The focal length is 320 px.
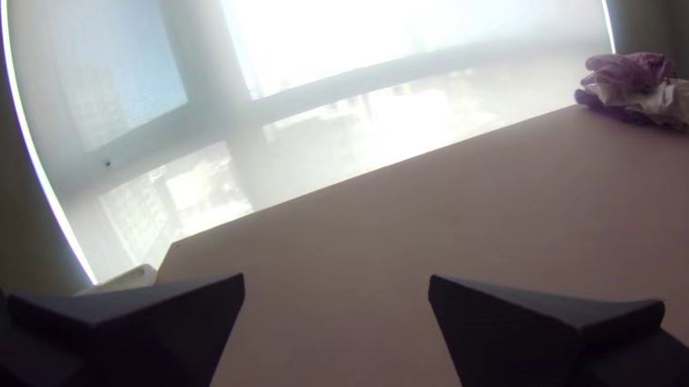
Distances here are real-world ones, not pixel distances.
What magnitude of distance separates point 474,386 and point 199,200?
701mm

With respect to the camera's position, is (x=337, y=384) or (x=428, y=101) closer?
(x=337, y=384)

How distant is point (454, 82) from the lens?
705 mm

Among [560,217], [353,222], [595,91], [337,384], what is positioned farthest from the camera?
[595,91]

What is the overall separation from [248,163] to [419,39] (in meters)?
0.484

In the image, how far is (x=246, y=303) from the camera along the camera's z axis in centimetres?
28.2

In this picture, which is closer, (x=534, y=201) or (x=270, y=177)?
(x=534, y=201)

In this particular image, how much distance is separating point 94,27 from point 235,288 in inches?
31.29

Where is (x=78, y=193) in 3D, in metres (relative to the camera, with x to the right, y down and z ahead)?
(-0.666, -0.006, 0.586)

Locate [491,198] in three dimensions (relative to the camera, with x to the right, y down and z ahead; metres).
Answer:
(0.172, 0.004, 0.341)

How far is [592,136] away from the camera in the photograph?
419 millimetres

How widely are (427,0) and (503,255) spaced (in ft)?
2.128

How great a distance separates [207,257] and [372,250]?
0.727 ft

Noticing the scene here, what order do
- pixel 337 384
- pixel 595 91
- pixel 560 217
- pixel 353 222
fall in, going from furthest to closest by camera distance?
1. pixel 595 91
2. pixel 353 222
3. pixel 560 217
4. pixel 337 384

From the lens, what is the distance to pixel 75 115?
53.5 cm

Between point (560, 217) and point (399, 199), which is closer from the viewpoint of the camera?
point (560, 217)

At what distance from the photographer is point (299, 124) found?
672 millimetres

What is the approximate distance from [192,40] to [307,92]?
0.932 ft

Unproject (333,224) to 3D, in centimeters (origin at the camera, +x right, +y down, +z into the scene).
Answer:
(-1.4, 3.8, 38.1)

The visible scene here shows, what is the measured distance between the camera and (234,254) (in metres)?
0.373

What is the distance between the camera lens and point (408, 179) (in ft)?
1.460

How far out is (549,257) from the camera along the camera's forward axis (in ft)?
0.748

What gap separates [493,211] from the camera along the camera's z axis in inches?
12.43
